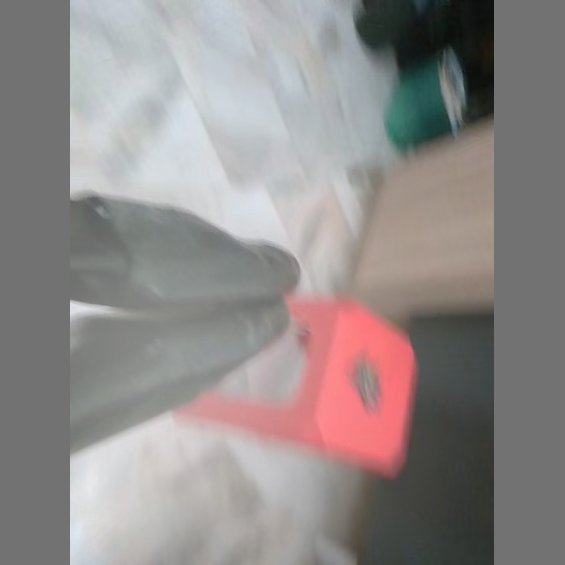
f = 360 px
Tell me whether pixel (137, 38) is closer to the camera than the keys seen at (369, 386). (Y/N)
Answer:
N.
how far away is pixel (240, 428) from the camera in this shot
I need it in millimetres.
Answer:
I'd estimate 689 mm.
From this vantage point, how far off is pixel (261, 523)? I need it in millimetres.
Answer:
Somewhere near 960 mm.
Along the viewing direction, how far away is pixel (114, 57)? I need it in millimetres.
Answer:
Its depth is about 856 mm.
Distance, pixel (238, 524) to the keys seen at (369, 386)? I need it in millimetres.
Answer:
They're about 591 mm apart.
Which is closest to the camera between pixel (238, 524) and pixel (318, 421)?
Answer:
Pretty sure it's pixel (318, 421).
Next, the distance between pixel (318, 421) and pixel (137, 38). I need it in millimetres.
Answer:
Looks like 1002 mm.
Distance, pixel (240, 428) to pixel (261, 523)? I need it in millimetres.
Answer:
Best guess: 465 mm.
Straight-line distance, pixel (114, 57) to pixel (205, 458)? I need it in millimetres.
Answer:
Just about 1021 mm.
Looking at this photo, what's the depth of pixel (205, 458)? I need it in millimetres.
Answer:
It's 900 mm away.
